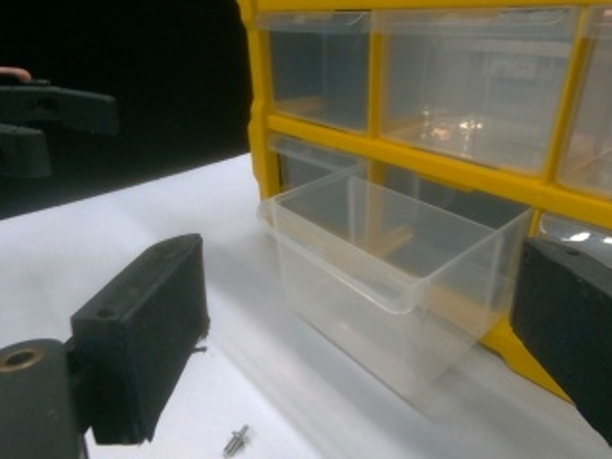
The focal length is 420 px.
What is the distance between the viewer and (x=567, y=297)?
3.05 inches

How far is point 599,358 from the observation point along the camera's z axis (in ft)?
0.227

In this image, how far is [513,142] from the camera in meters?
0.220

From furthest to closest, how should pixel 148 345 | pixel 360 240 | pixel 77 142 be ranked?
pixel 77 142, pixel 360 240, pixel 148 345

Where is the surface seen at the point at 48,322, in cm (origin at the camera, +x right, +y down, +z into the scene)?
(-19.6, 7.1, 32.2)

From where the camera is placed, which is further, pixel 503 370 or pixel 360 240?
pixel 360 240

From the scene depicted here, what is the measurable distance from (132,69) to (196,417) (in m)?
0.446

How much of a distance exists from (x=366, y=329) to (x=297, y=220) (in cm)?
6.9

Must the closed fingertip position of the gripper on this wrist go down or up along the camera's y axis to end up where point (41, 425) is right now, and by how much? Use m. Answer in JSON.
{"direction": "down", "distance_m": 0.017}

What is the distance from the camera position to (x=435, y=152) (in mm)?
260

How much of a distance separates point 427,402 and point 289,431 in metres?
0.082

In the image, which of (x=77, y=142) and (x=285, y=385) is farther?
(x=77, y=142)

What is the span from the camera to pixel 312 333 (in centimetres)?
29.7

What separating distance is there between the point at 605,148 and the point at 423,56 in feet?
0.373

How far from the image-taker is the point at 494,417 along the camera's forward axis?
22.9 centimetres

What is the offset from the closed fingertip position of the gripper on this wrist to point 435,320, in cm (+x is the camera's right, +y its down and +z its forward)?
(4.9, 3.7, 8.4)

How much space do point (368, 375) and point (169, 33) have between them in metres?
0.489

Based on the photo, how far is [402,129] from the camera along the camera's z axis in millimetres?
276

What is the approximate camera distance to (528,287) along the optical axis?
0.089 meters

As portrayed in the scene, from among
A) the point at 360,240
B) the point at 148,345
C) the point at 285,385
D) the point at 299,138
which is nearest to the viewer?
the point at 148,345

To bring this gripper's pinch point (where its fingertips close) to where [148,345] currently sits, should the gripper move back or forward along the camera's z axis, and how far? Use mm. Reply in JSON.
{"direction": "back", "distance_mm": 42}

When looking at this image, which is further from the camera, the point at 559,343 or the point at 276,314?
the point at 276,314

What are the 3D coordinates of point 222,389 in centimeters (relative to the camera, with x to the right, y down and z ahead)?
(-5.1, 9.8, 25.8)

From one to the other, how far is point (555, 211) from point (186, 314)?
19.5cm

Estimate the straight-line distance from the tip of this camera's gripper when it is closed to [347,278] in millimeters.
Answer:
86

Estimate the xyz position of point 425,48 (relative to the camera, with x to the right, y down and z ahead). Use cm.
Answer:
(7.2, -10.9, 24.7)

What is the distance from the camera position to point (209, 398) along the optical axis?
0.253 meters
